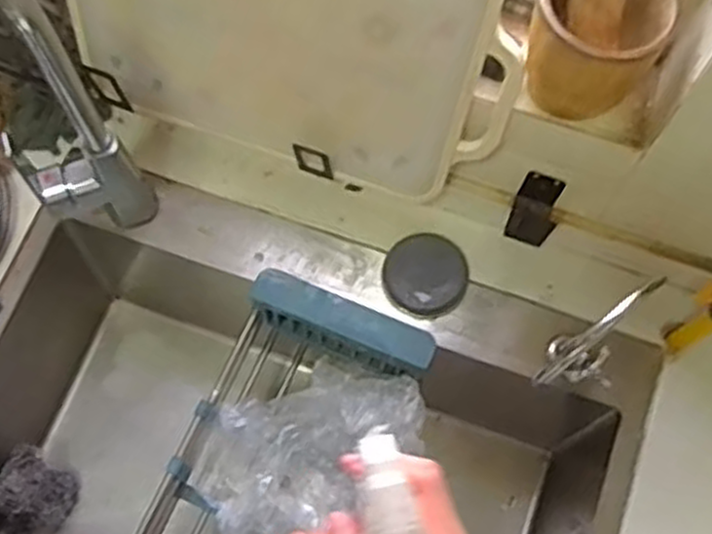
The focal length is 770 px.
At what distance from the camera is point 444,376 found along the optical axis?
3.948 feet

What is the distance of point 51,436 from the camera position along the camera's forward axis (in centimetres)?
89.9

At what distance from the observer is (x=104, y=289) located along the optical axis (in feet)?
3.098

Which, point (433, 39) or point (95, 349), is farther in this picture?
point (95, 349)

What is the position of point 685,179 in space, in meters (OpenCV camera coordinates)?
(0.289, -0.073, 0.711)

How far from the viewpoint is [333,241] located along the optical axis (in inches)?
31.87

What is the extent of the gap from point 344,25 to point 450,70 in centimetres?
9.3

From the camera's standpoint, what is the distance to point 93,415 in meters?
0.924

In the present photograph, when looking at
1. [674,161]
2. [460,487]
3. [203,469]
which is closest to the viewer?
[674,161]

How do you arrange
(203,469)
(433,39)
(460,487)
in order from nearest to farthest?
(433,39)
(203,469)
(460,487)

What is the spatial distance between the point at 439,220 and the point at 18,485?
1.767 feet

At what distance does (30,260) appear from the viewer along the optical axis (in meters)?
0.799

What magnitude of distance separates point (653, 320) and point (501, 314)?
0.486 ft

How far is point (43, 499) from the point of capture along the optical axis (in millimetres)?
829

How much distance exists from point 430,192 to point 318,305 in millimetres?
157

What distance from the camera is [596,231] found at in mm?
781

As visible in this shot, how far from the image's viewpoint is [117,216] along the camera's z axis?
31.26 inches

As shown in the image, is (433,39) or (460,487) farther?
(460,487)

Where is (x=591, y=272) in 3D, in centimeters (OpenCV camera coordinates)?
(23.3, 0.8, 78.3)

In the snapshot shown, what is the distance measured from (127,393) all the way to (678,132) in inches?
26.70

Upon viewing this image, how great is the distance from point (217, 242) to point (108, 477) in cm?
32.9

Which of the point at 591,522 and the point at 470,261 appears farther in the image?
the point at 470,261

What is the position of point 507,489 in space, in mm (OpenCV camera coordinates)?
(182, 269, 911)
